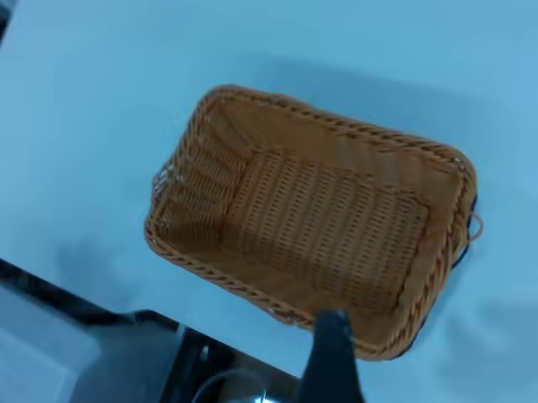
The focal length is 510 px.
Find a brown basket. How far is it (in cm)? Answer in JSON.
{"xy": [319, 217], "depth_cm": 60.8}
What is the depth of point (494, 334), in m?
0.531
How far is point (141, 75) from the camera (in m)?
0.750
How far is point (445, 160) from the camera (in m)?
0.461
